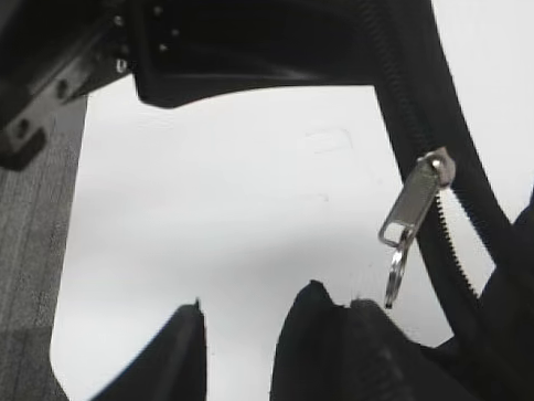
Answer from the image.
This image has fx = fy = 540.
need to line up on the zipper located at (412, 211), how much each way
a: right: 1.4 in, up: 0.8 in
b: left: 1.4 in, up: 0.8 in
a

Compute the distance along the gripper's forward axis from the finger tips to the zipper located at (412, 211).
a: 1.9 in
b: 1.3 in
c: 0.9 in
b

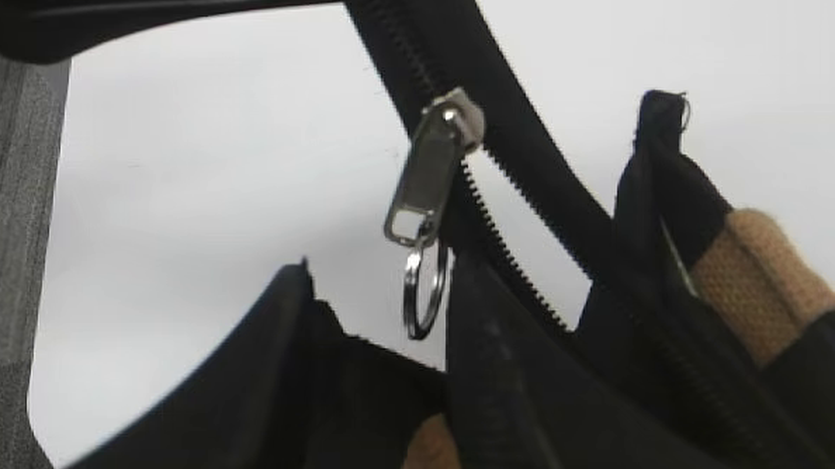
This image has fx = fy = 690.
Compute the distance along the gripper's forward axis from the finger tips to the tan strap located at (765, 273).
0.6 in

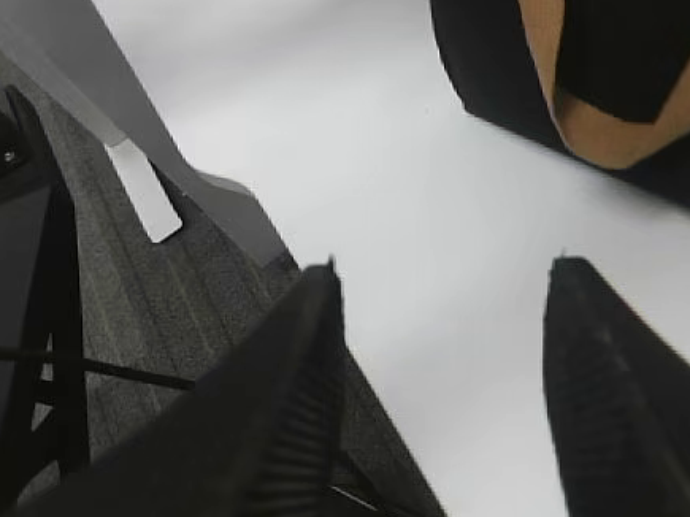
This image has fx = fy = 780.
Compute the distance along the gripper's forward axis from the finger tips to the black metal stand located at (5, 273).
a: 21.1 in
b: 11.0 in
b

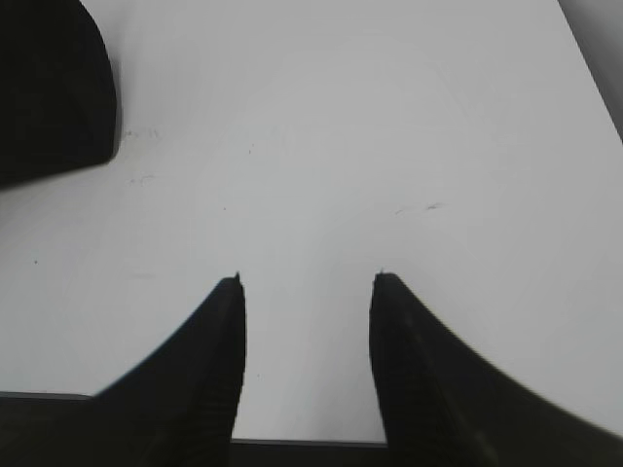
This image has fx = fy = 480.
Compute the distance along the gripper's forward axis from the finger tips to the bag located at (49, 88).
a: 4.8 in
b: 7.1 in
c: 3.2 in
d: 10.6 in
d

